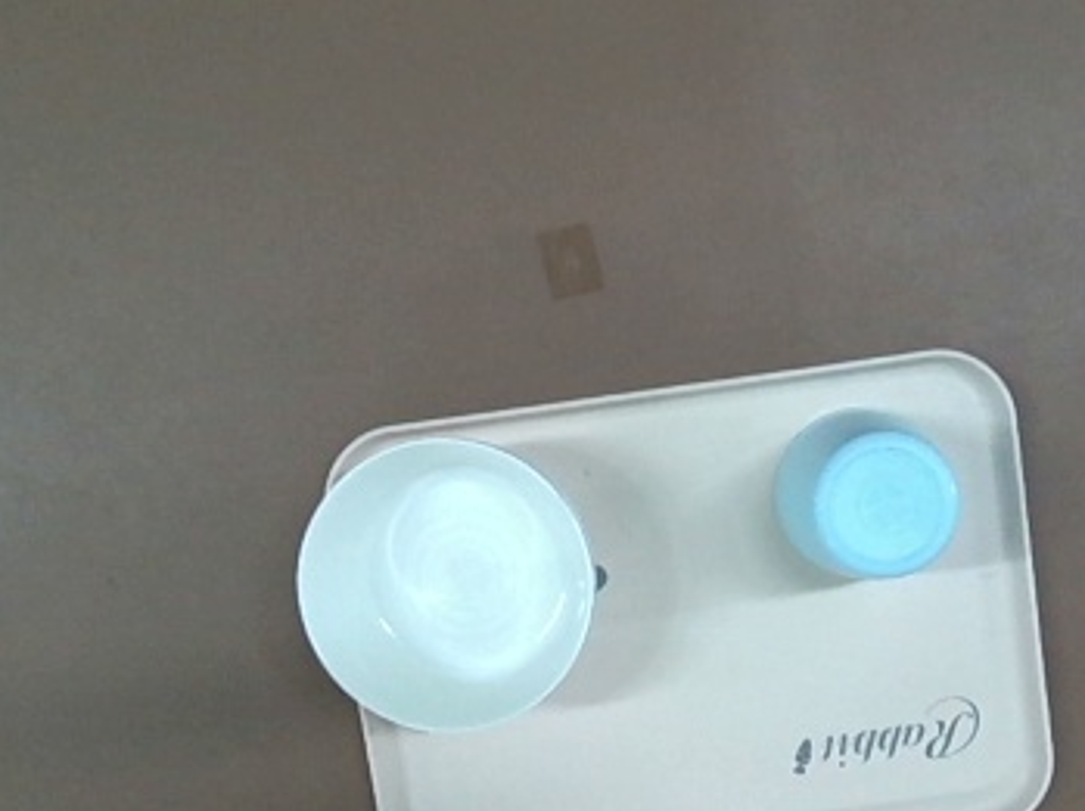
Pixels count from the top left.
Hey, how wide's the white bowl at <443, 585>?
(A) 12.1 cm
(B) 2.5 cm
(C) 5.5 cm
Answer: A
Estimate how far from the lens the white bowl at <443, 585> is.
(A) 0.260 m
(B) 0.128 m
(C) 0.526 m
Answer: C
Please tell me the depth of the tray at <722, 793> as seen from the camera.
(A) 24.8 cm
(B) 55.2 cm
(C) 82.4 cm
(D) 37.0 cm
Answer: B
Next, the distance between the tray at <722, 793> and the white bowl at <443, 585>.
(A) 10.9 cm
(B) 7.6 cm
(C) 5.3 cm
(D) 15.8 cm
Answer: D
